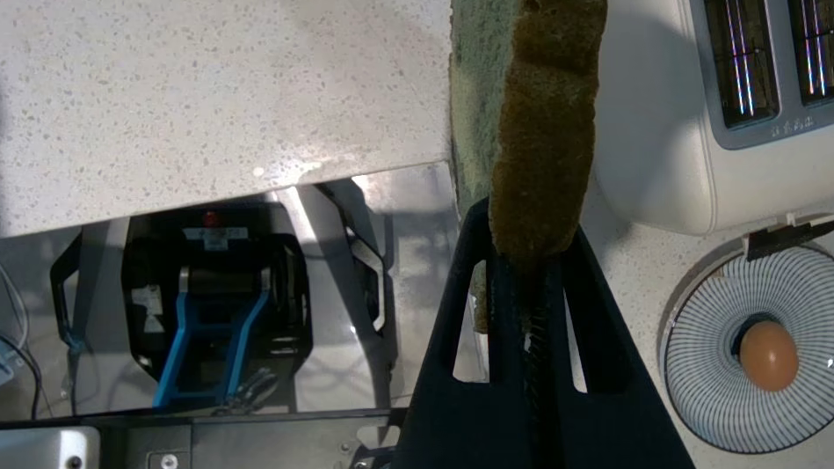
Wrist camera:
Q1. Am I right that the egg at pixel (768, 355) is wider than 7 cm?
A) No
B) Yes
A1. A

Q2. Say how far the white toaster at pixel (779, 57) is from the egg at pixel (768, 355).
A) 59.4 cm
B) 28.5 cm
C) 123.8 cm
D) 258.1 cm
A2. B

